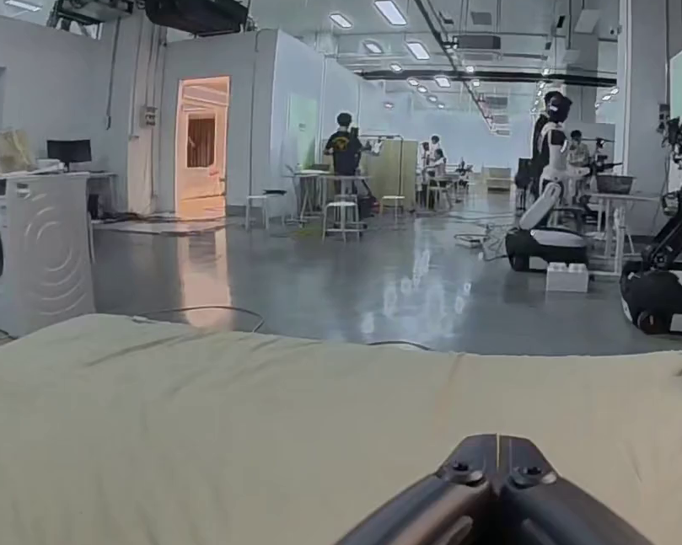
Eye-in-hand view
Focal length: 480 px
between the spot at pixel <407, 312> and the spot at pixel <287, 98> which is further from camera spot at pixel <287, 98>
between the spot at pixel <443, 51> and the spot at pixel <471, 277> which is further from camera spot at pixel <443, 51>
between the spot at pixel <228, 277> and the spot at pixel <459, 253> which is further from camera spot at pixel <459, 253>
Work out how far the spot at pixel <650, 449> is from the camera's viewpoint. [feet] 1.9
